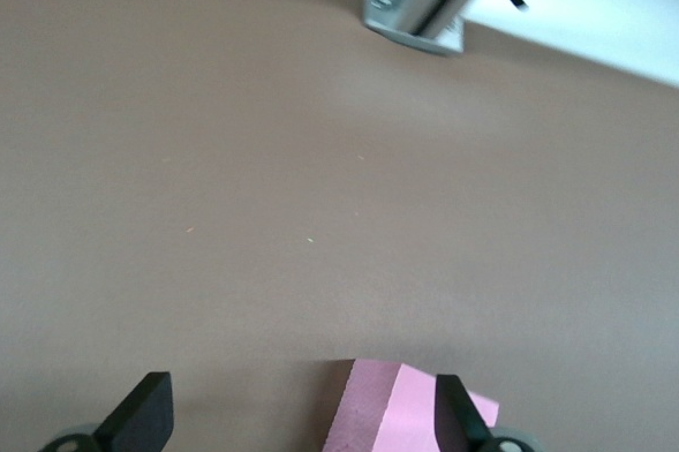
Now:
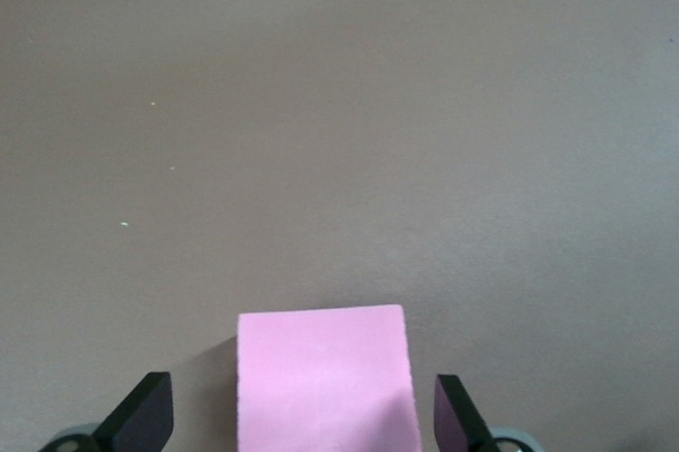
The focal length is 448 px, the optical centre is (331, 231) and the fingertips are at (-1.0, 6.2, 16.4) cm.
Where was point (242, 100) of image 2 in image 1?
[420, 183]
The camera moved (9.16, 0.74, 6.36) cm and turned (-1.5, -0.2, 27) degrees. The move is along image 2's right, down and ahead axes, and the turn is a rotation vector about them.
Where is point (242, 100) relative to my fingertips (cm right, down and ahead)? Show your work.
Match in image 1: (420, 183)
Lens distortion: small
With the camera's turn undone = (420, 183) rotated by (1.5, 0.2, -27) degrees = (388, 136)
Shift in x = 388 − 242 = 146 px
Pixels from centre = 388 − 331 = 57 px
Depth = (focal length × move right − pixels from centre × move ahead) / shift = (448 × 9.16 − 57 × 6.36) / 146 = (4103.68 − 362.52) / 146 = 3741.16 / 146 = 25.6 cm
Right of the camera = (x − centre x) × depth / focal length = (242 − 331) × 25.6 / 448 = -5.1 cm
Down from the camera = (y − centre y) × depth / focal length = (100 − 231) × 25.6 / 448 = -7.5 cm
Offset = (right, down, depth) − fingertips = (-5.1, -7.5, 25.6) − (-1.0, 6.2, 16.4) = (-4.1, -13.7, 9.2) cm
Between the fingers? no
